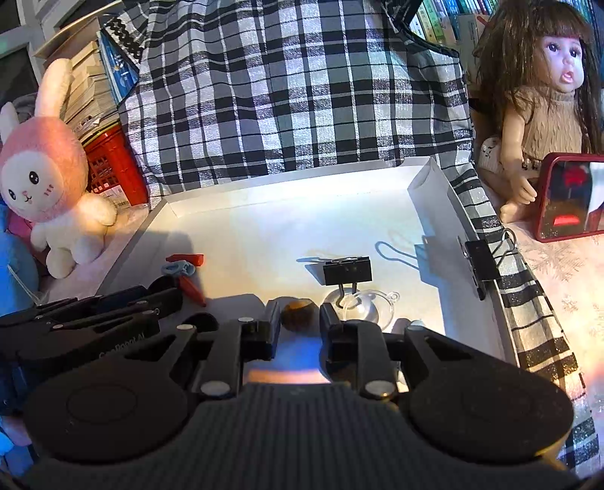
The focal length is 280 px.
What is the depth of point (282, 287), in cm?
21.1
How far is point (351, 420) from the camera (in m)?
0.046
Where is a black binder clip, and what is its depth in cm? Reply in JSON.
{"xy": [353, 271], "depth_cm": 19.3}
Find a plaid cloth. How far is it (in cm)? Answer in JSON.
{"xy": [246, 89], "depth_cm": 26.5}
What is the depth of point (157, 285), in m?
0.227
